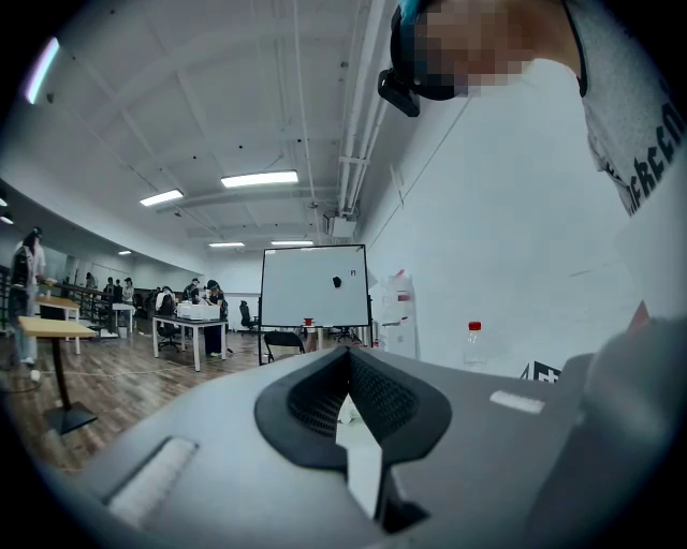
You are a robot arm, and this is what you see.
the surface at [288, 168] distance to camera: 269 cm
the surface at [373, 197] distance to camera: 273 cm
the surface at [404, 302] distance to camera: 147 cm
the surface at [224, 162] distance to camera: 227 cm
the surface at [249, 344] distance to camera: 362 cm
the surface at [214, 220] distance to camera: 385 cm
